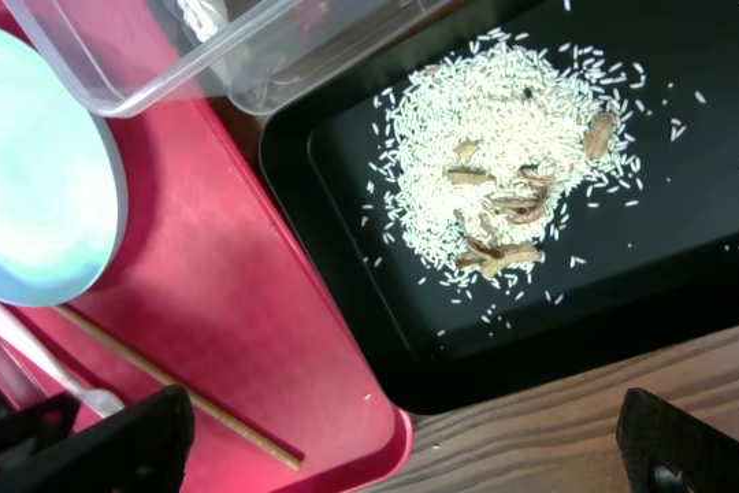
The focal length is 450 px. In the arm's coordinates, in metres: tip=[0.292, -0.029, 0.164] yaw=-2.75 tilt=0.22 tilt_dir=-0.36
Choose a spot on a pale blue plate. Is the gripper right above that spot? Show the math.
Pale blue plate: at (48, 180)
Going straight down, the gripper lands at: (454, 226)
Error right in the picture ≈ -0.273 m
Error up in the picture ≈ 0.021 m
Picture right, in the arm's axes = (cos(yaw), sin(yaw)) = (cos(-2.75), sin(-2.75)) = (-0.924, -0.382)
Picture up, in the arm's axes = (-sin(yaw), cos(yaw)) = (0.382, -0.924)
Move = error right × picture right + error up × picture up = -0.273 × (-0.924, -0.382) + 0.021 × (0.382, -0.924) = (0.260, 0.085) m
Target = tip + move = (0.292, -0.029) + (0.260, 0.085) = (0.552, 0.056) m
Length of the move = √(0.260² + 0.085²) = 0.274 m
Lined up (within 0.02 m)? 0.274 ≥ 0.02, so no
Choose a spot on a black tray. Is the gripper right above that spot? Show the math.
Black tray: at (660, 292)
Going straight down, the gripper lands at: (454, 226)
Error right in the picture ≈ 0.116 m
Error up in the picture ≈ -0.033 m
Picture right, in the arm's axes = (cos(yaw), sin(yaw)) = (cos(-2.75), sin(-2.75)) = (-0.924, -0.382)
Picture up, in the arm's axes = (-sin(yaw), cos(yaw)) = (0.382, -0.924)
Move = error right × picture right + error up × picture up = 0.116 × (-0.924, -0.382) + (-0.033) × (0.382, -0.924) = (-0.120, -0.014) m
Target = tip + move = (0.292, -0.029) + (-0.120, -0.014) = (0.172, -0.043) m
Length of the move = √((-0.120)² + (-0.014)²) = 0.121 m
Lined up (within 0.02 m)? 0.121 ≥ 0.02, so no
